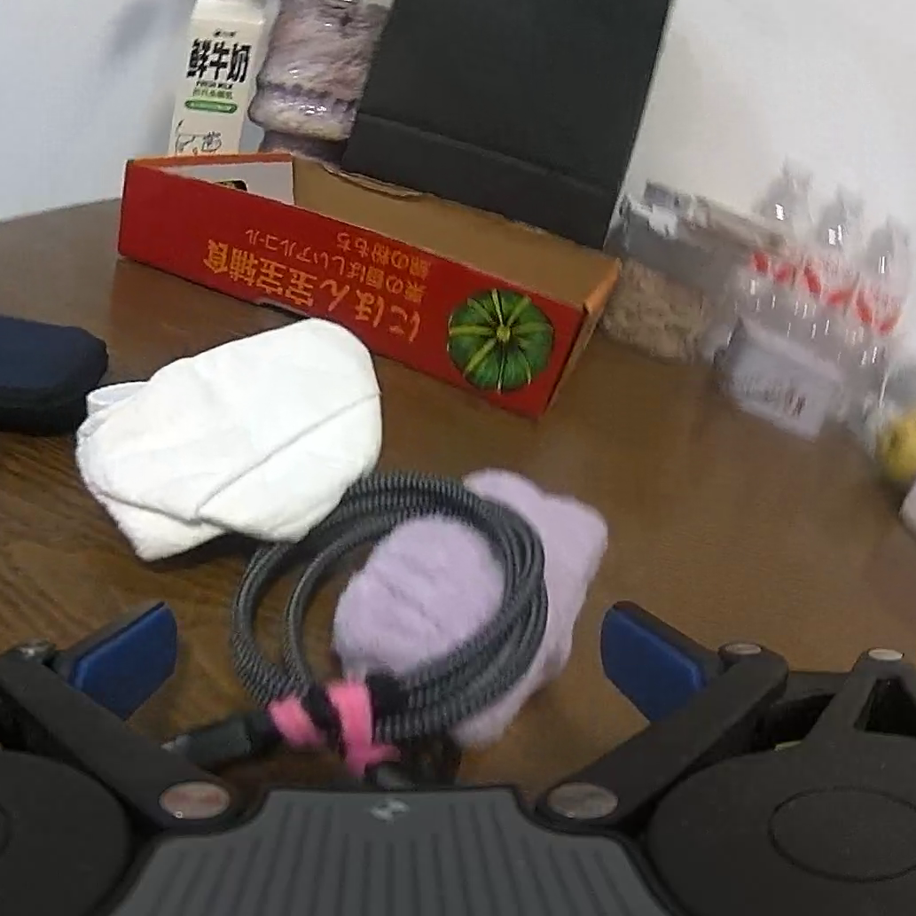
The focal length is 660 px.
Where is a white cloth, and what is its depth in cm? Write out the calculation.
Position in the image: (249, 434)
Opposite edges: (90, 492), (379, 406)
Size in pixels = sqrt((379 - 90)^2 + (492 - 406)^2) = 302 px
True size ≈ 10.1 cm
Depth = focal length * true size / size in pixels = 660 * 10.1 / 302 = 22.1 cm
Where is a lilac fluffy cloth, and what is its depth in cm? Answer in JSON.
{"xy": [432, 582], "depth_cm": 17.0}
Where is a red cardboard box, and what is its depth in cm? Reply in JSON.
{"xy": [486, 301], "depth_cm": 34.9}
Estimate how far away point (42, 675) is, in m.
0.076
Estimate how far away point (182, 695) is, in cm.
16.2
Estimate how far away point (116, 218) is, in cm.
52.9
